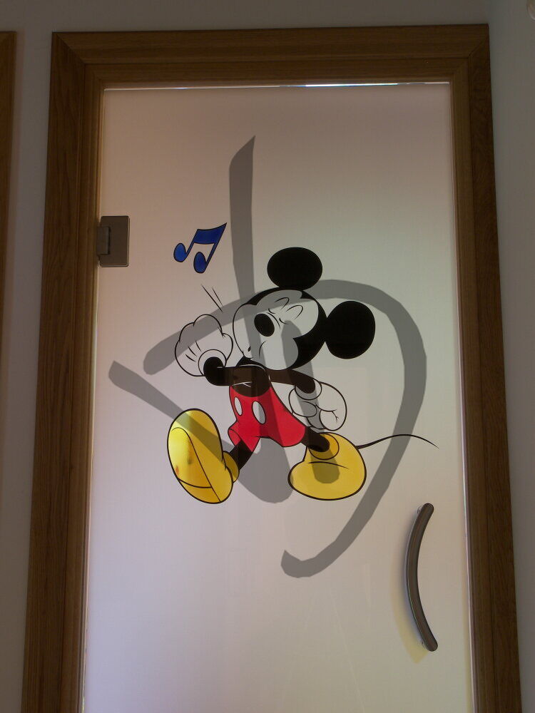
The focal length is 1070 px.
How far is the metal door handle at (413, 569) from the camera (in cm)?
182.4
